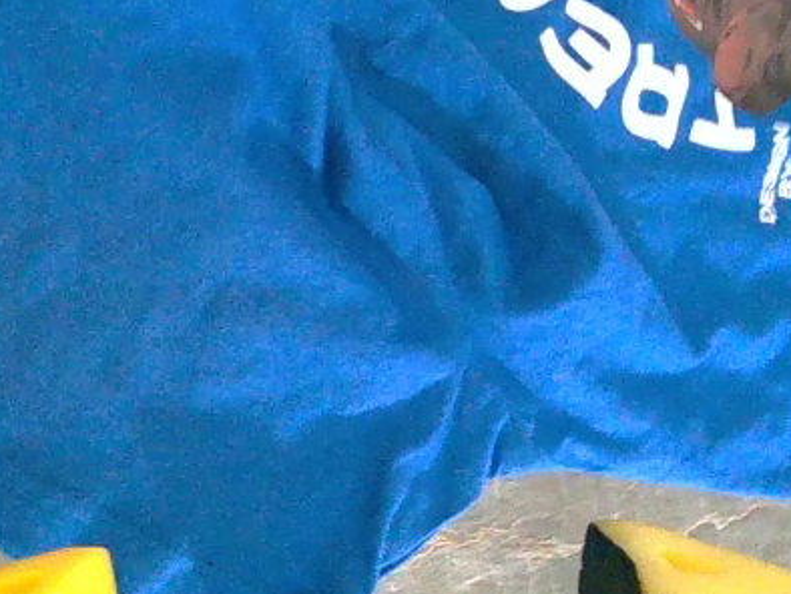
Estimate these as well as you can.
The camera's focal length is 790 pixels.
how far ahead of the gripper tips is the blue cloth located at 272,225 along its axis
121 millimetres
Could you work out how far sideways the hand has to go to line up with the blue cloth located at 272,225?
left 20 millimetres
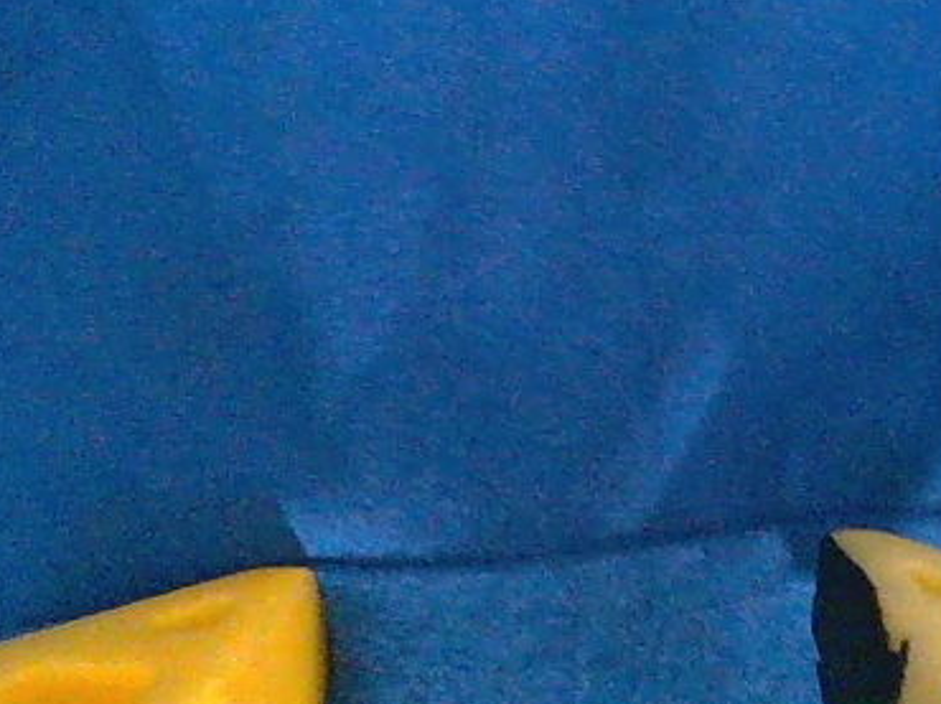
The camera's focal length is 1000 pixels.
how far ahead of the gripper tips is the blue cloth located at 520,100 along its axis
23 millimetres
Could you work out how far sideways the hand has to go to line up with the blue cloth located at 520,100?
left 4 millimetres
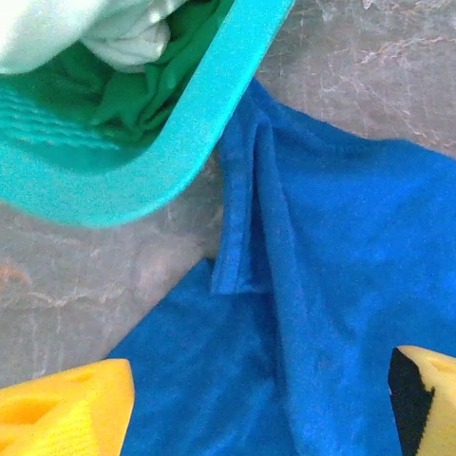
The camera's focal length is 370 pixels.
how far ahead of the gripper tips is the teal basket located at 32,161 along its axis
22 millimetres
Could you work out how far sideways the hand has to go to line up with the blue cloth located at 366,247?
right 56 millimetres
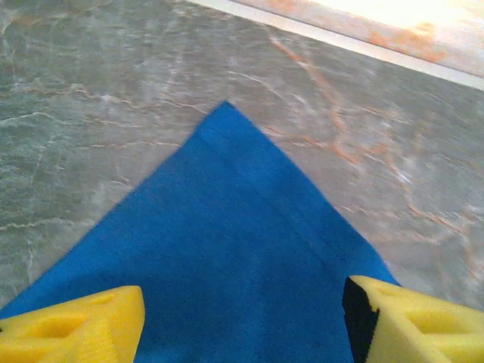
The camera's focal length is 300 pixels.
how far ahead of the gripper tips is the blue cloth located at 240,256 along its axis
22 millimetres
